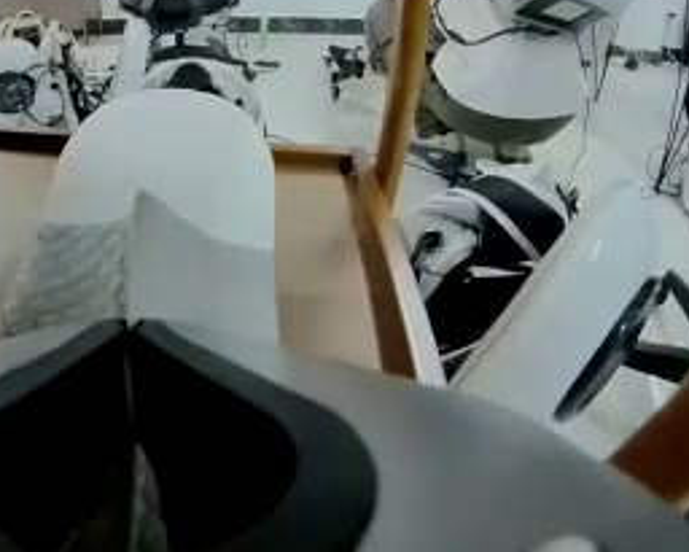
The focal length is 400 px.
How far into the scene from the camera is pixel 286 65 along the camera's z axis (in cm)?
202.1

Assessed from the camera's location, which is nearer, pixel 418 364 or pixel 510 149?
pixel 418 364

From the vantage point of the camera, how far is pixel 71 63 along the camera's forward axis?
2.966ft

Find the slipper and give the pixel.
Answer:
[138,162]

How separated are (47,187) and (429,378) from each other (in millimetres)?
265

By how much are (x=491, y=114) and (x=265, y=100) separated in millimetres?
964

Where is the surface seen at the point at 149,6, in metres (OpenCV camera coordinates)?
(-0.684, -1.030, 1.221)

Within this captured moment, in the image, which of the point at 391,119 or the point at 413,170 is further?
the point at 413,170

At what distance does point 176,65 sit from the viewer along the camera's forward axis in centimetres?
62.4

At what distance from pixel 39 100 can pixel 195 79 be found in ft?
2.20

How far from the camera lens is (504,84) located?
3.548 ft

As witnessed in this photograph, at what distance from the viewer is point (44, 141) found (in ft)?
0.88

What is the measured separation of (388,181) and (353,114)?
1457 mm

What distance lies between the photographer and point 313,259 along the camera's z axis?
0.24 metres

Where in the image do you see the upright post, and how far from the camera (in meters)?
(415,22), 0.232 meters

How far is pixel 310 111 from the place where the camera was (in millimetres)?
1631

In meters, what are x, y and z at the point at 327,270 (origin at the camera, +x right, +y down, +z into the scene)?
(-0.009, -0.003, 0.236)

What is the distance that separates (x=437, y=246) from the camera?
0.55 m

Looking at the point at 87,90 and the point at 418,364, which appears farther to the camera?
the point at 87,90
